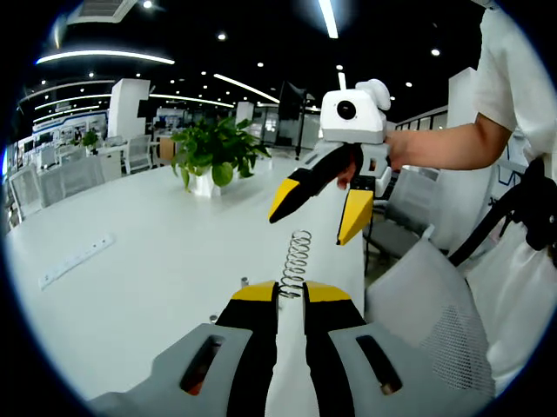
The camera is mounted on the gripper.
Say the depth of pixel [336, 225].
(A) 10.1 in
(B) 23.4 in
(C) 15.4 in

B

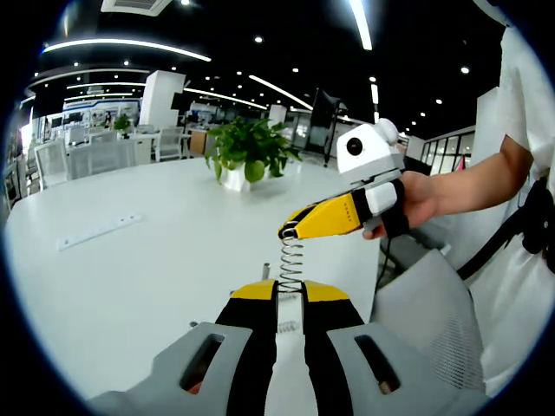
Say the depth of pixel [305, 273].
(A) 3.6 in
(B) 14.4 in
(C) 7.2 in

B

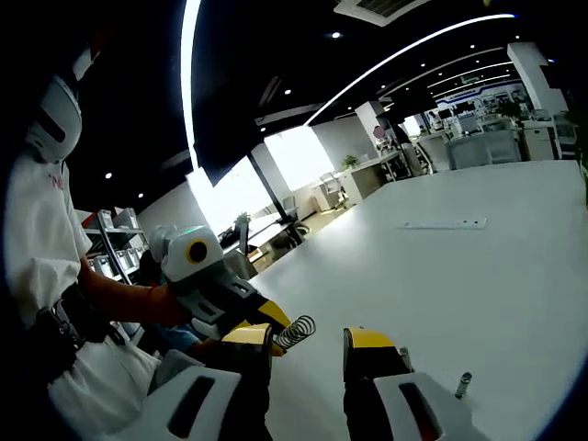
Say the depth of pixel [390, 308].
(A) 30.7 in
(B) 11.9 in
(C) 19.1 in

B

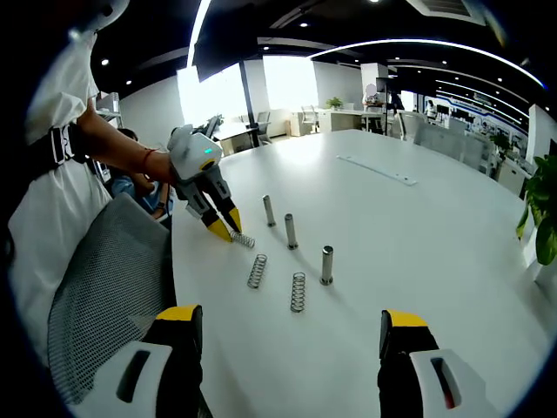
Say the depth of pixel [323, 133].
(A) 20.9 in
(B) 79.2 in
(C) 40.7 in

C

